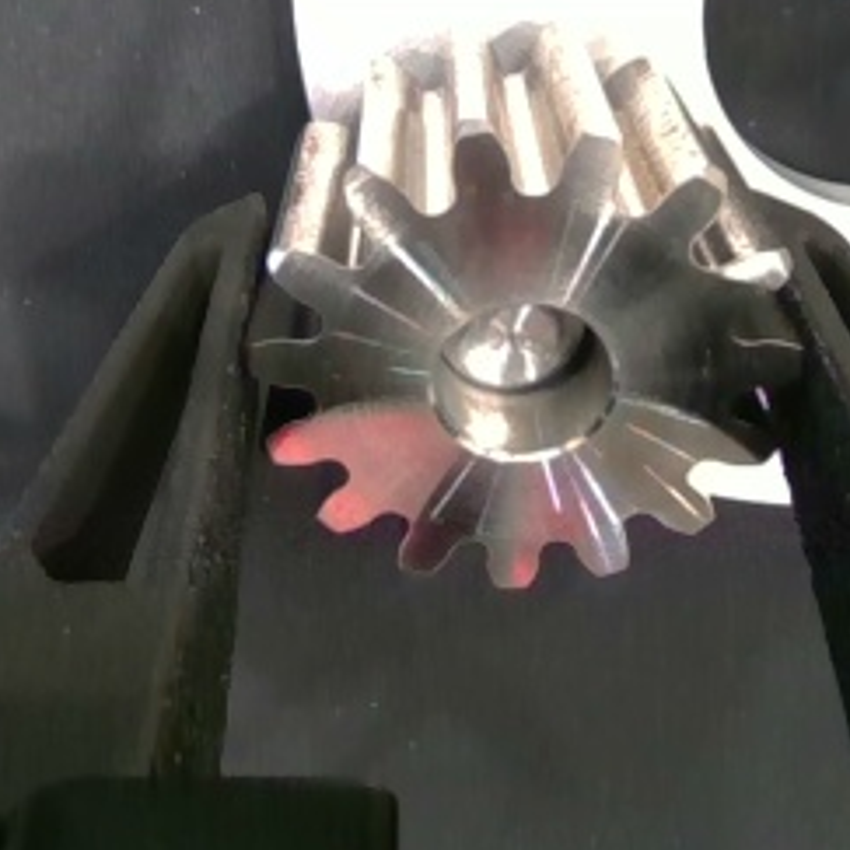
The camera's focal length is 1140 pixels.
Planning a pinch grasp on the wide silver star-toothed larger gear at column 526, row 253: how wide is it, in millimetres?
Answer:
47 mm
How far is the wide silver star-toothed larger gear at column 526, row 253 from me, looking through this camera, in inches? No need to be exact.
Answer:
4 in
